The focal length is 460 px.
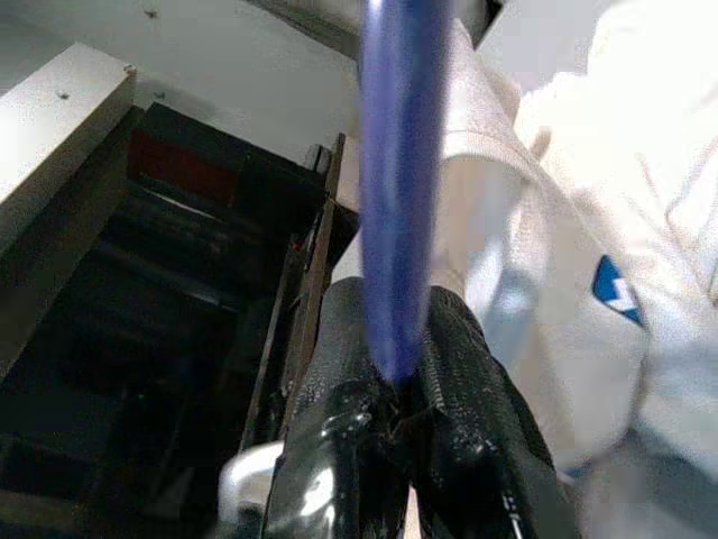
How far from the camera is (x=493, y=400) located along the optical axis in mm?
61

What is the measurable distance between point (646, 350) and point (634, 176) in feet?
0.331

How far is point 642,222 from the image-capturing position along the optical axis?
8.93 inches

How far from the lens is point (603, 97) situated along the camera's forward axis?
277mm

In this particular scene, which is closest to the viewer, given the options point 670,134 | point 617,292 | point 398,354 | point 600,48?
point 398,354

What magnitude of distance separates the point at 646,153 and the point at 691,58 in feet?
0.170

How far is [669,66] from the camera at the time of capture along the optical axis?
0.241m

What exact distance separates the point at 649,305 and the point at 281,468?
0.194m

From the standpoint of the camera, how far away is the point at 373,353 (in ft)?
0.216

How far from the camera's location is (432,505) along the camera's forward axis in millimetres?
62

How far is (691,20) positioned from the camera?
0.239 metres

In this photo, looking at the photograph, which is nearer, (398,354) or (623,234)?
(398,354)

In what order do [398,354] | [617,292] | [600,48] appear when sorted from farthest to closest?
[600,48] > [617,292] > [398,354]

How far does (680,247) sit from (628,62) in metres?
0.128

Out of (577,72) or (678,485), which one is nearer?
(678,485)

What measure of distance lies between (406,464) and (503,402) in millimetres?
16

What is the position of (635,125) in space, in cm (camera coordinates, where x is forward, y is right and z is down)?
(24.7, 15.5, -7.7)

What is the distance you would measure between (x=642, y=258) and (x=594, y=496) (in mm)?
121

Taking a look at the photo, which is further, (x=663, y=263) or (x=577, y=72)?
(x=577, y=72)

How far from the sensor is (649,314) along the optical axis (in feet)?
0.632

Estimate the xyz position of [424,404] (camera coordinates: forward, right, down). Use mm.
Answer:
(62, 9, 20)

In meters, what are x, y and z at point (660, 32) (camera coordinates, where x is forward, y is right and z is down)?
(0.255, 0.174, -0.133)

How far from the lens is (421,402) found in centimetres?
6.3
